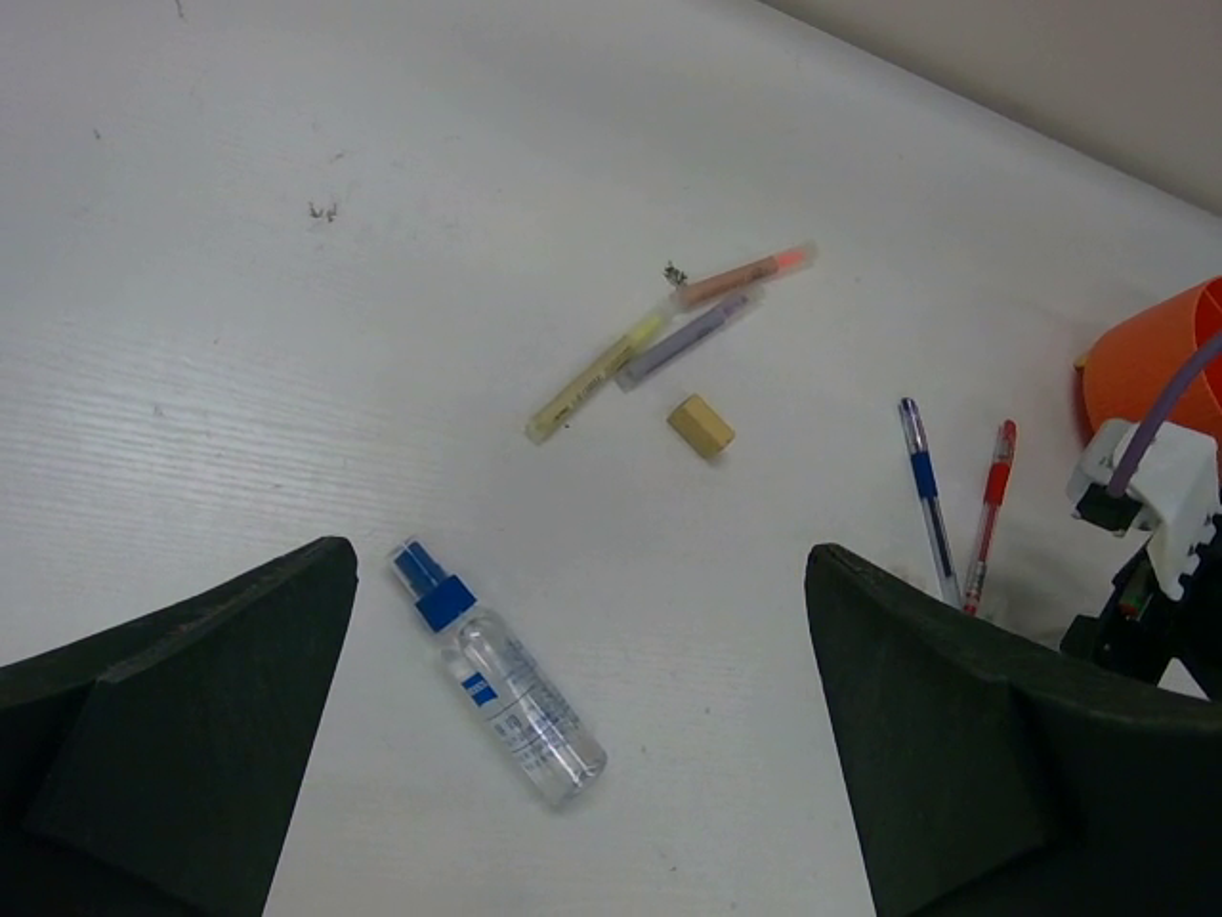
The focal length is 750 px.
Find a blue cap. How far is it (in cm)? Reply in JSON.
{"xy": [443, 597], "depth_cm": 32.0}
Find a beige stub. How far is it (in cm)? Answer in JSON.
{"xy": [694, 419], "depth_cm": 39.7}
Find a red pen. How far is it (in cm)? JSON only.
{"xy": [1007, 438], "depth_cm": 50.3}
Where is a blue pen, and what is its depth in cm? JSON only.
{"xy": [913, 430], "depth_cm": 47.3}
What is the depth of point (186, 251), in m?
0.343
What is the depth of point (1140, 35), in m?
0.550
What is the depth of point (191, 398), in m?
0.326
